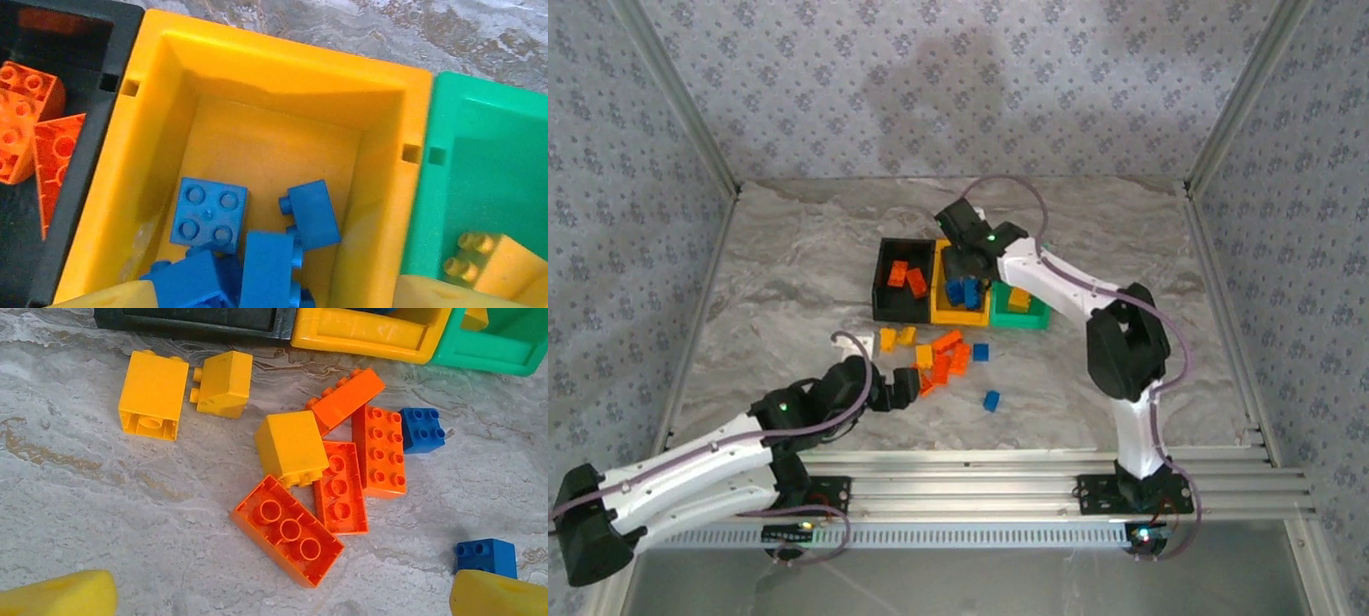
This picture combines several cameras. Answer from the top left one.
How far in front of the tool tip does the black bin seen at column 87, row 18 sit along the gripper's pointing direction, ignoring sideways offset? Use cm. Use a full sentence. In the gripper's forward direction, the gap from the tips to the black bin seen at column 87, row 18 measures 9.5 centimetres.
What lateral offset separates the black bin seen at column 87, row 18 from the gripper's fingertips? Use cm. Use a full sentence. For the fingers to line up with the black bin seen at column 87, row 18, the hand should shift 7.7 centimetres to the left.
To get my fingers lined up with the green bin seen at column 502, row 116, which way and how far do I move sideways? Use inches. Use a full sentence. The lateral shift required before the jaws line up with the green bin seen at column 502, row 116 is 3.7 inches to the right.
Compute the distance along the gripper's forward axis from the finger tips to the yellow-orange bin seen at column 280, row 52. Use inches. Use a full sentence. The approach-axis offset between the TCP and the yellow-orange bin seen at column 280, row 52 is 3.3 inches.
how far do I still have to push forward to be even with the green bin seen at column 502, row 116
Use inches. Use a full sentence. The approach-axis offset between the TCP and the green bin seen at column 502, row 116 is 2.9 inches.
